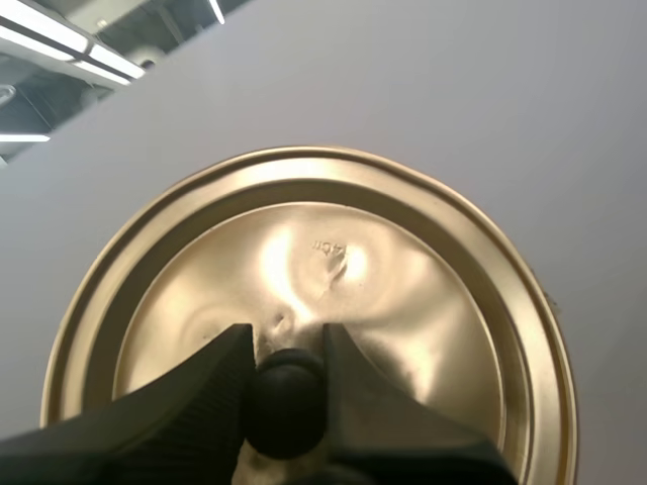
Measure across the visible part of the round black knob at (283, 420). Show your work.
Physical size ≈ 2.9 cm
Opposite edges: (283, 350), (283, 459)
Size in the image = 459 − 350 = 109 px
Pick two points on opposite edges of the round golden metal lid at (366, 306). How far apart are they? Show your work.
Physical size ≈ 15.8 cm
Opposite edges: (88, 273), (558, 330)
Size in the image = √((558 − 88)² + (330 − 273)²) = 473 px
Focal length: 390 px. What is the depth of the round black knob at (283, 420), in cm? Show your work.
Distance = focal length × physical size ÷ size in the image = 390 × 2.9 ÷ 109 = 10.4 cm
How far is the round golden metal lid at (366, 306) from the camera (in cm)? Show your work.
Distance = focal length × physical size ÷ size in the image = 390 × 15.8 ÷ 473 = 13.0 cm
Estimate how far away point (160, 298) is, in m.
0.144
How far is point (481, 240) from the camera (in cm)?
12.9
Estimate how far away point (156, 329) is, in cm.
14.3
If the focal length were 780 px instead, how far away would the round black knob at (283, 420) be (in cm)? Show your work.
Distance = focal length × physical size ÷ size in the image = 780 × 2.9 ÷ 109 = 20.8 cm
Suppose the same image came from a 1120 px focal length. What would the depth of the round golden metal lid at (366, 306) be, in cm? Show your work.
Distance = focal length × physical size ÷ size in the image = 1120 × 15.8 ÷ 473 = 37.4 cm
